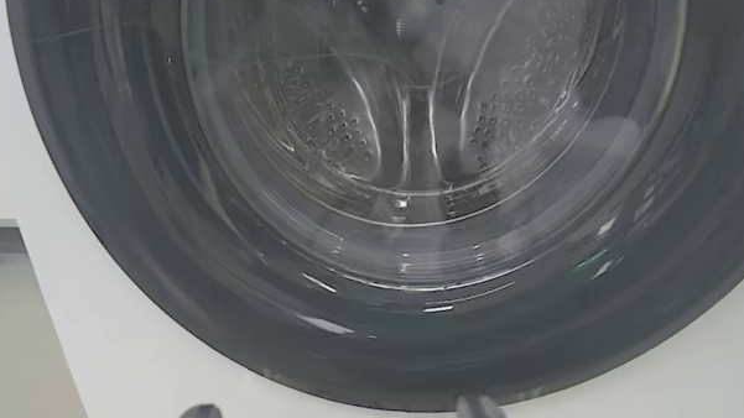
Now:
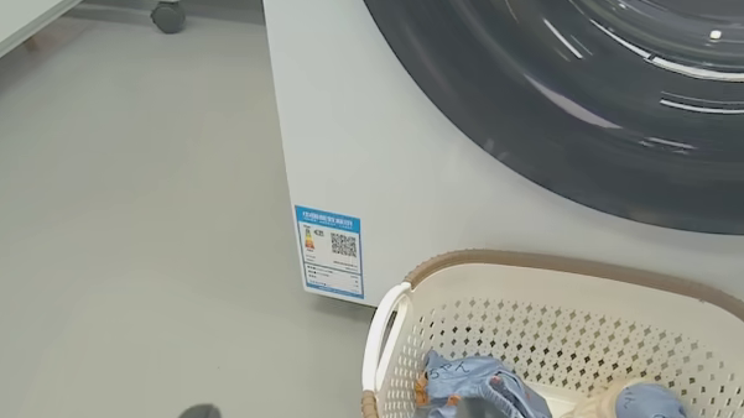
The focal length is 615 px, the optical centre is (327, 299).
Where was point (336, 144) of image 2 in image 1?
[130, 381]
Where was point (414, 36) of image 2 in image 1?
[175, 290]
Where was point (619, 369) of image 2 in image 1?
out of view
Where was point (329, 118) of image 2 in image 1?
[119, 360]
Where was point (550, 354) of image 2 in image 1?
out of view
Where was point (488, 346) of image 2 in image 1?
out of view
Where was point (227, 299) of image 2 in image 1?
out of view
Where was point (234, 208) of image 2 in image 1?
out of view
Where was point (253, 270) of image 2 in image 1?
out of view
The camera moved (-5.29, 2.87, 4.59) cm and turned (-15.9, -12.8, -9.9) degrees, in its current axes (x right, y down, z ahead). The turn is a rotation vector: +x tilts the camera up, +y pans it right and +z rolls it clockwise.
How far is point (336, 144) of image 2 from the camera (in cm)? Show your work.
Same point in image 1: (130, 381)
Lens distortion: small
Without the rotation = (130, 381) rotated by (15.9, 12.8, 9.9) degrees = (277, 187)
Disparity in x = 277 - 336 = -59 px
Pixels from centre = 277 - 327 = -50 px
Depth = (focal length · move right - pixels from centre · move ahead) / disparity = (615 · (-5.29) - (-50) · 4.59) / (-59) = (-3253.35 - (-229.5)) / (-59) = -3023.85 / (-59) = 51.3 cm
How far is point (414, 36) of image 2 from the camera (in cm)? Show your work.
Same point in image 1: (175, 290)
Lens distortion: small
Without the rotation = (175, 290) rotated by (15.9, 12.8, 9.9) degrees = (331, 102)
Disparity in x = 331 - 414 = -83 px
Pixels from centre = 331 - 327 = 4 px
Depth = (focal length · move right - pixels from centre · move ahead) / disparity = (615 · (-5.29) - 4 · 4.59) / (-83) = (-3253.35 - 18.36) / (-83) = -3271.71 / (-83) = 39.4 cm
